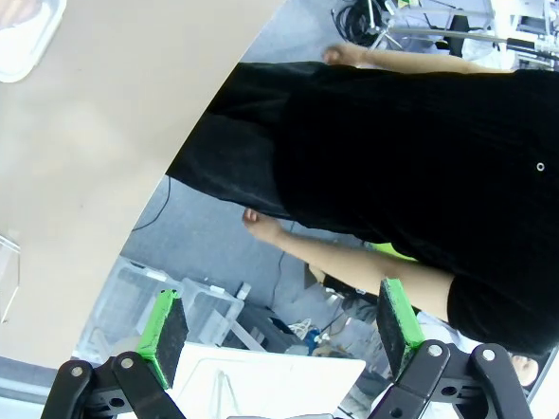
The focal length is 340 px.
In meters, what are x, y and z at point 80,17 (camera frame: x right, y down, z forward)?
(-0.267, -0.260, 0.357)

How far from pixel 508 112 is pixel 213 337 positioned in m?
1.913

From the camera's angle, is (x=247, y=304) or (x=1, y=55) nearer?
(x=1, y=55)

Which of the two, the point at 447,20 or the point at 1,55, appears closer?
the point at 1,55

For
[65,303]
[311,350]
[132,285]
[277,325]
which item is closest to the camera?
[65,303]

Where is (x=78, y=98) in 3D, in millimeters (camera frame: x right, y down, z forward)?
(-275, -154, 399)

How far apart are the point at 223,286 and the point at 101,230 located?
156.5 cm

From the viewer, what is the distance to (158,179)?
52.7cm

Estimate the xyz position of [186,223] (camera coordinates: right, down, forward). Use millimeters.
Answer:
(-468, 68, 1687)

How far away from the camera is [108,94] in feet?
1.400

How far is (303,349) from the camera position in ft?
6.598

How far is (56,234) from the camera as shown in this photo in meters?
0.435

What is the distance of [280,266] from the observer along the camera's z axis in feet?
7.537

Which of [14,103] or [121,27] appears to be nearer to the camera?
[14,103]

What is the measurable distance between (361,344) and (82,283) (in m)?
3.675

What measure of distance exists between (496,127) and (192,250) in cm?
161.7

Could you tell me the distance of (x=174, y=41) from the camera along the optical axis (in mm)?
464

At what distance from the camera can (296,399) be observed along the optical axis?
1131 mm

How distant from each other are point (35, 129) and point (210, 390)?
72.7 centimetres

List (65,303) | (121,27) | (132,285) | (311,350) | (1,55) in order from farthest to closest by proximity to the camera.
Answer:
(311,350), (132,285), (65,303), (121,27), (1,55)

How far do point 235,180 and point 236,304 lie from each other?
58.87 inches

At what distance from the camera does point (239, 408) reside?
35.30 inches

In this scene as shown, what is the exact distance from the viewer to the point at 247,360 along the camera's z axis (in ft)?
2.786
